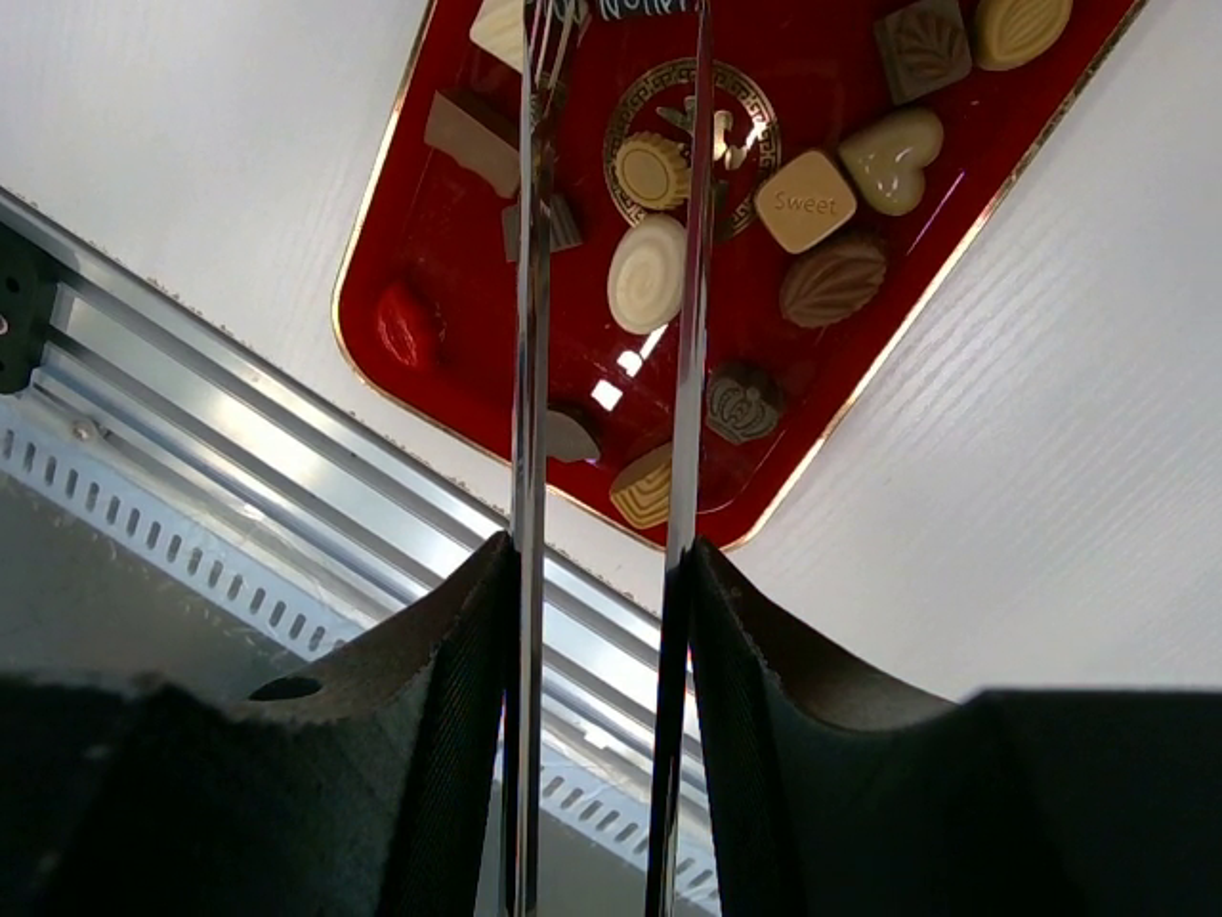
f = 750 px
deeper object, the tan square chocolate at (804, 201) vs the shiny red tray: shiny red tray
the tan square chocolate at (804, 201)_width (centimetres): 2.5
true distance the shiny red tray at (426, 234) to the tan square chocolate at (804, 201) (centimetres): 12.6
